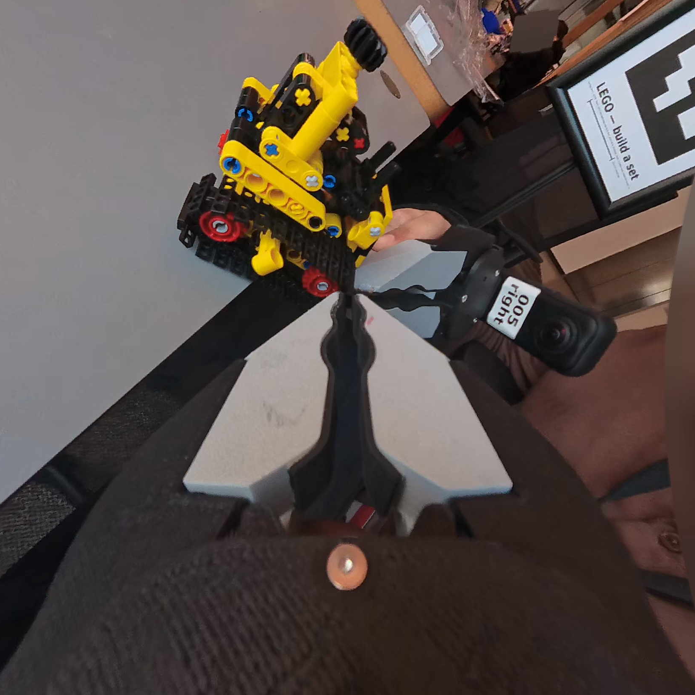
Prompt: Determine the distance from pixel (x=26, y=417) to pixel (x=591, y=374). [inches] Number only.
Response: 15.7

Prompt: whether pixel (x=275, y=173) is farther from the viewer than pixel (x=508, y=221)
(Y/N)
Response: N

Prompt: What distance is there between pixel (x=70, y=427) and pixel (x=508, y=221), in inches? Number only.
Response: 34.2

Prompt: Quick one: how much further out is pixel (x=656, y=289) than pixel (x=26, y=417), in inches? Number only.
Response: 178.0

